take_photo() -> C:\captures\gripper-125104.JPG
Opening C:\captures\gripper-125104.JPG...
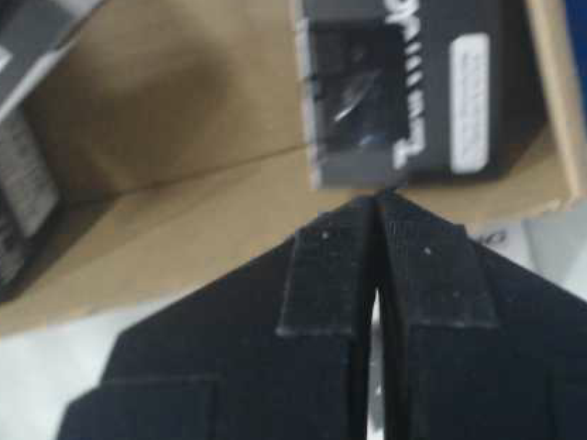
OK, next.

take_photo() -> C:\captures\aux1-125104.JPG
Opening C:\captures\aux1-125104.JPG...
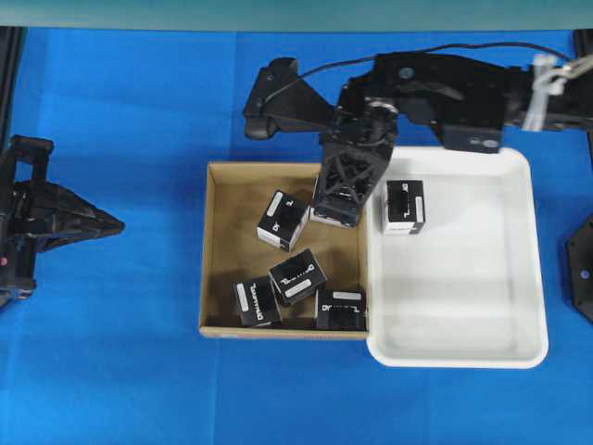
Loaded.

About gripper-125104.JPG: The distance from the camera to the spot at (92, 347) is 33 centimeters.
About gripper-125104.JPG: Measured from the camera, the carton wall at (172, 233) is 27 centimeters away.
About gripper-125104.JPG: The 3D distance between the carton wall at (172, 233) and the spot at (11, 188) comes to 5 centimeters.
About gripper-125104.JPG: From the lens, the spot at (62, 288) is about 27 centimeters away.
